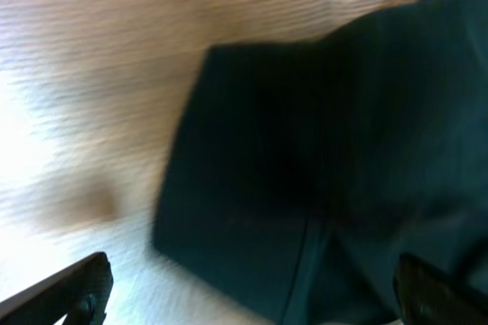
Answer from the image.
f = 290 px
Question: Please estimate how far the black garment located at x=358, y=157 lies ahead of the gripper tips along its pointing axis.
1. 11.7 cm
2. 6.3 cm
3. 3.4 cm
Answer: 2. 6.3 cm

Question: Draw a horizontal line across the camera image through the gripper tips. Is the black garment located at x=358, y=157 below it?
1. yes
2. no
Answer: 2. no

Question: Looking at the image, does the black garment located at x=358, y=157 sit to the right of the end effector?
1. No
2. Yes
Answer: 2. Yes

